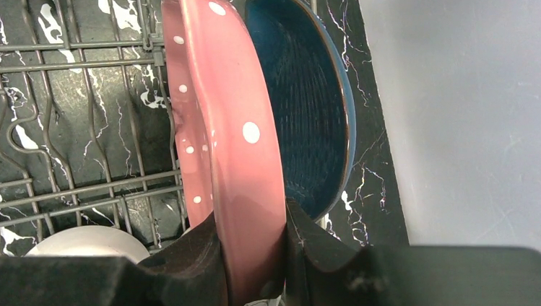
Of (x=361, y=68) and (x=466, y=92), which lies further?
(x=361, y=68)

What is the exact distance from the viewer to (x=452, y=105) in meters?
0.32

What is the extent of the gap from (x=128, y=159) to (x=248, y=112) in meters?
0.22

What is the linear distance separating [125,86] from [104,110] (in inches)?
1.04

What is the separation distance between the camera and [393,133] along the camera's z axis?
397 millimetres

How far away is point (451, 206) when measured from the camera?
0.37m

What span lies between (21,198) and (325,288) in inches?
11.04

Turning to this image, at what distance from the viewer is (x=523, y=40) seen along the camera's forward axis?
24.3 centimetres

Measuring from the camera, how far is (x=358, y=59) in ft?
1.18

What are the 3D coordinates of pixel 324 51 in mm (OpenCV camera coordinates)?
(29, -54, 170)

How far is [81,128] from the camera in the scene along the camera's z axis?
0.841ft

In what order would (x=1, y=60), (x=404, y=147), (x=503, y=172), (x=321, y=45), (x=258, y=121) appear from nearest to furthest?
(x=258, y=121)
(x=321, y=45)
(x=1, y=60)
(x=503, y=172)
(x=404, y=147)

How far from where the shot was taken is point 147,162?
28.3 centimetres

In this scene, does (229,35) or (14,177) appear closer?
(229,35)

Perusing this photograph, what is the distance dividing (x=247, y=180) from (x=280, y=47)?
14.5 centimetres

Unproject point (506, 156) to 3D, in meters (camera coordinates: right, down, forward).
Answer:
(0.216, 0.004, 0.289)

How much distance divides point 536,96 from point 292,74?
199 millimetres

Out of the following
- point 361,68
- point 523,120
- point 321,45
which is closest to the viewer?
point 321,45

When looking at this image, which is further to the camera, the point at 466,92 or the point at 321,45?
the point at 466,92

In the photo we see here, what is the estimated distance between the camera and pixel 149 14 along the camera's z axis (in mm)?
259

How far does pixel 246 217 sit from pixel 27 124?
0.24 metres

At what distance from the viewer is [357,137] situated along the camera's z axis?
378mm

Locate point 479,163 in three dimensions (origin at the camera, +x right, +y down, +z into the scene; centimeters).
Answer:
(21.0, 1.1, 31.6)
